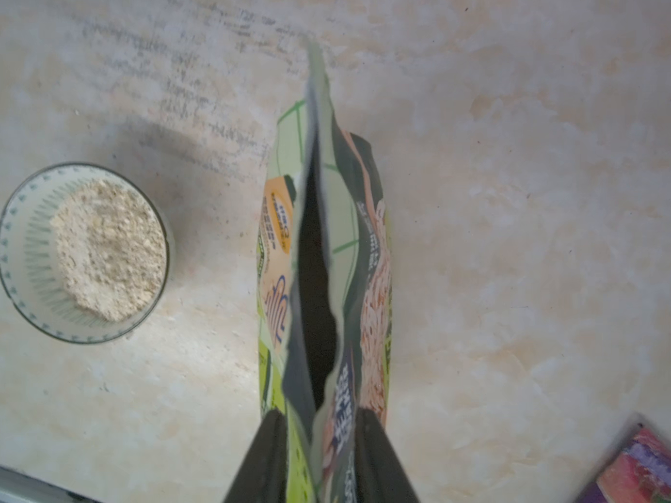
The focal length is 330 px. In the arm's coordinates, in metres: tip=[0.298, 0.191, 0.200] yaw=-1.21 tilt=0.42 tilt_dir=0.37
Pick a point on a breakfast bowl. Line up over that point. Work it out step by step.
Breakfast bowl: at (17, 244)
Where the gripper would land: (329, 414)
Error right in the image ~ -0.214 m
Error up in the image ~ 0.035 m
Image right, in the arm's axes = (cos(yaw), sin(yaw)) = (cos(-1.21), sin(-1.21)) = (0.353, -0.936)
Image up, in the arm's axes = (-sin(yaw), cos(yaw)) = (0.936, 0.353)
Move = error right * image right + error up * image up = -0.214 * (0.353, -0.936) + 0.035 * (0.936, 0.353) = (-0.043, 0.213) m
Goal = tip + move = (0.298, 0.191) + (-0.043, 0.213) = (0.255, 0.404) m
Length of the move = sqrt((-0.043)**2 + 0.213**2) = 0.217 m
Lined up already (within 0.02 m)? 0.217 >= 0.02, so no
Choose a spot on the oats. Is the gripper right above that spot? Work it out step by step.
Oats: at (108, 248)
Where the gripper would land: (329, 414)
Error right in the image ~ -0.158 m
Error up in the image ~ 0.031 m
Image right, in the arm's axes = (cos(yaw), sin(yaw)) = (cos(-1.21), sin(-1.21)) = (0.353, -0.936)
Image up, in the arm's axes = (-sin(yaw), cos(yaw)) = (0.936, 0.353)
Move = error right * image right + error up * image up = -0.158 * (0.353, -0.936) + 0.031 * (0.936, 0.353) = (-0.027, 0.159) m
Goal = tip + move = (0.298, 0.191) + (-0.027, 0.159) = (0.271, 0.350) m
Length of the move = sqrt((-0.027)**2 + 0.159**2) = 0.161 m
Lined up (within 0.02 m)? 0.161 >= 0.02, so no
